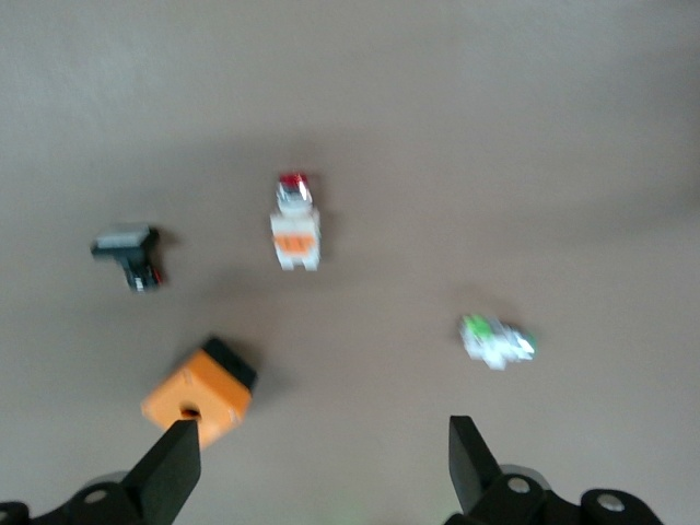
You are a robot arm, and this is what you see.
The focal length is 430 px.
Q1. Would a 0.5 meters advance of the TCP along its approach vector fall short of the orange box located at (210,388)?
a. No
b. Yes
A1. a. No

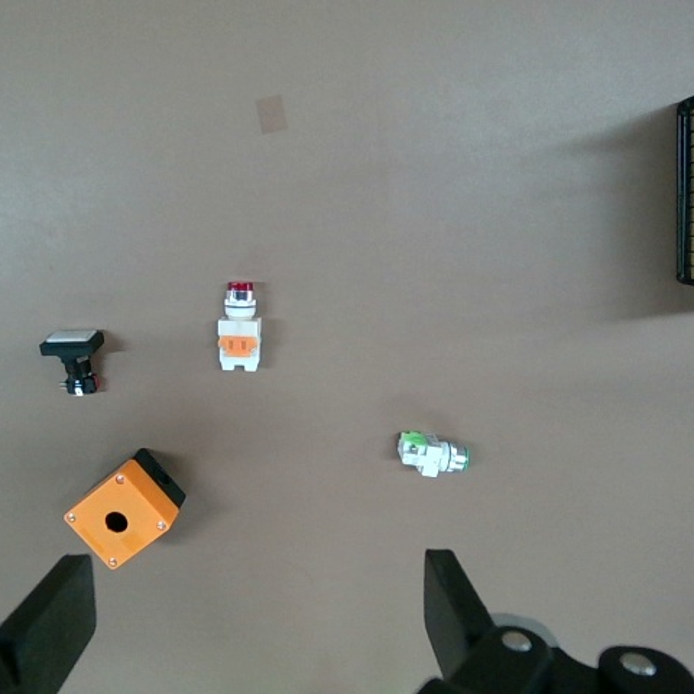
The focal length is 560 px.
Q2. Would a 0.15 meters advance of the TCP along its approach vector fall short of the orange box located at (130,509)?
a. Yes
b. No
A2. a. Yes

